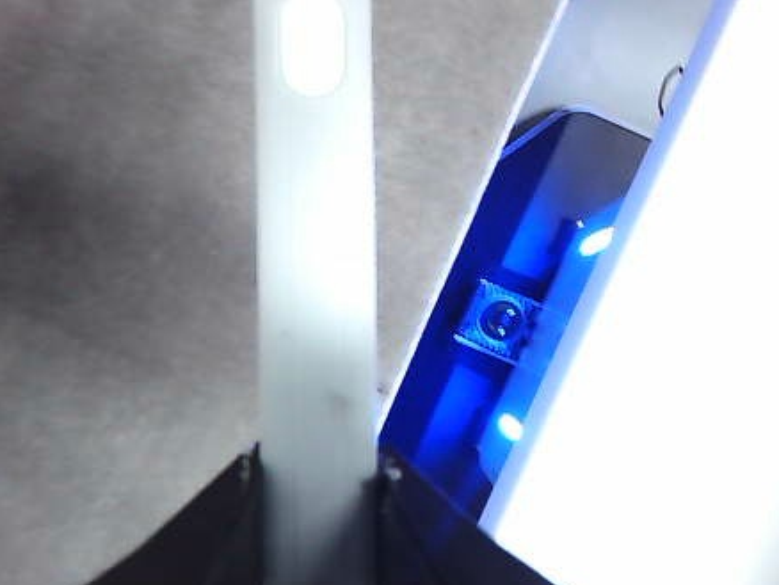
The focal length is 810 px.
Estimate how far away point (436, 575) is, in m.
0.090
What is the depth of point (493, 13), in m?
0.270
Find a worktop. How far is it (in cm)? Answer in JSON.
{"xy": [4, 239], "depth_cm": 26.4}
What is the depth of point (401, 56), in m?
0.269
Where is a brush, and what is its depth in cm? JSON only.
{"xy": [313, 239], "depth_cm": 11.7}
